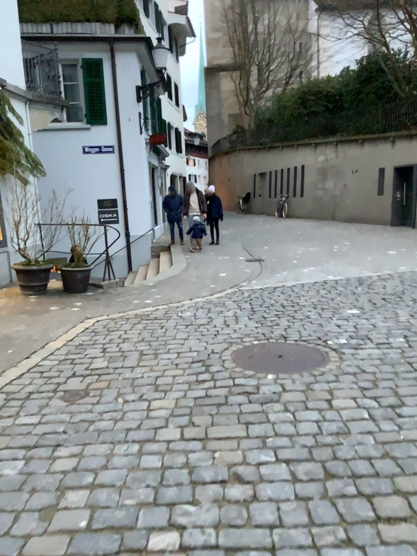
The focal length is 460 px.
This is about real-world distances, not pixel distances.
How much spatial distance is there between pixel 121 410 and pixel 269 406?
90 cm

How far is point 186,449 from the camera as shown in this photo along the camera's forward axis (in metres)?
2.34

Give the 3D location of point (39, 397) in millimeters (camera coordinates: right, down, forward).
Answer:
(-1131, 843, 3076)

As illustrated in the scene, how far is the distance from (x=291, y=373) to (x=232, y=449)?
3.49ft

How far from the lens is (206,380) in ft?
10.6

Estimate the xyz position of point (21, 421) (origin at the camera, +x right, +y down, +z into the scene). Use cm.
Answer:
(-111, 89, 274)

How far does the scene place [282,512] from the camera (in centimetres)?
185

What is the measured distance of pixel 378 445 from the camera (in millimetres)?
2281

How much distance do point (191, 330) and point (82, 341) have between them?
3.42 ft

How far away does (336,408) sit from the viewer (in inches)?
106

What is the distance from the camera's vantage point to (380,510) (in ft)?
6.02

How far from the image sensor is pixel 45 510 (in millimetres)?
1937

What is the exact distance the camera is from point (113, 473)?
217 centimetres

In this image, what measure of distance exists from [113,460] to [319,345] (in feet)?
7.02

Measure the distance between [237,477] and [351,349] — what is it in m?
1.93

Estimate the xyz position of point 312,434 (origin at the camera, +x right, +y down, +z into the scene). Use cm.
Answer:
(56, 86, 242)

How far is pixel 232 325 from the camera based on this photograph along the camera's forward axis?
4602 millimetres
